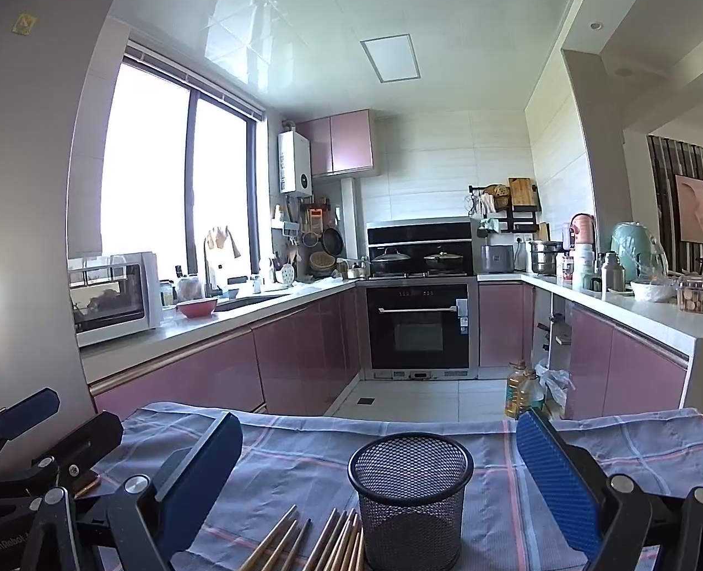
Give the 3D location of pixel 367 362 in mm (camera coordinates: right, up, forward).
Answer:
(120, -597, 2598)

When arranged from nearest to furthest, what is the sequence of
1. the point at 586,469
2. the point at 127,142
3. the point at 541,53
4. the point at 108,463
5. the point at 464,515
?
the point at 586,469, the point at 464,515, the point at 108,463, the point at 127,142, the point at 541,53

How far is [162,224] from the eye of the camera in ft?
5.350

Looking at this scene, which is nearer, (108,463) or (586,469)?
(586,469)

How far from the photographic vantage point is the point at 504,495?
26.1cm

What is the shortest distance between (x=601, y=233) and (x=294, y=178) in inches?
86.81

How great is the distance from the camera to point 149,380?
29.24 inches

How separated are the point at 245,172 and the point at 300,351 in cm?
158.0

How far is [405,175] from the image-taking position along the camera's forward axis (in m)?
2.929

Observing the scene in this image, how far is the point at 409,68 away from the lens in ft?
6.555

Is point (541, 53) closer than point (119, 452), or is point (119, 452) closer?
point (119, 452)

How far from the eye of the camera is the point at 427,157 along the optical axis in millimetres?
2855

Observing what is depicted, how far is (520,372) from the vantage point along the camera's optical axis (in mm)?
1675

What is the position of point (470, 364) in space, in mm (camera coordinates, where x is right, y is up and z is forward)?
(887, -583, 2363)

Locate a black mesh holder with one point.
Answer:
(411, 504)

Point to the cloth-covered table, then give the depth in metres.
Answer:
(651, 452), 0.245 metres

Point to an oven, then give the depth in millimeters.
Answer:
(420, 325), 2463 millimeters

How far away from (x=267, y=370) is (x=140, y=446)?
966 mm

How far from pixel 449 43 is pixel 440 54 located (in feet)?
0.457

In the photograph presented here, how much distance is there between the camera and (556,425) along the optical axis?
0.358 m
